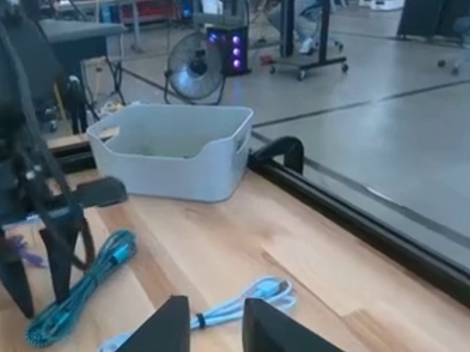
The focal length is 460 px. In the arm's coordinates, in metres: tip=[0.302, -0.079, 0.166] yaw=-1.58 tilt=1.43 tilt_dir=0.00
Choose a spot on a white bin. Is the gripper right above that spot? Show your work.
White bin: pixel (196, 159)
Where the gripper would land: below the image
Offset right in the image ≈ 0.006 m
Offset up in the image ≈ 0.430 m
Image right, in the arm's axes = (cos(yaw), sin(yaw)) = (cos(-1.58), sin(-1.58)) = (-0.009, -1.000)
Image up, in the arm's axes = (-sin(yaw), cos(yaw)) = (1.000, -0.009)
Move = offset right × image right + offset up × image up = 0.006 × (-0.009, -1.000) + 0.430 × (1.000, -0.009) = (0.430, -0.010) m
Goal = tip + move = (0.302, -0.079) + (0.430, -0.010) = (0.732, -0.089) m
Length of the move = √(0.430² + (-0.010)²) = 0.430 m
Lined up (within 0.02 m)? 0.430 ≥ 0.02, so no
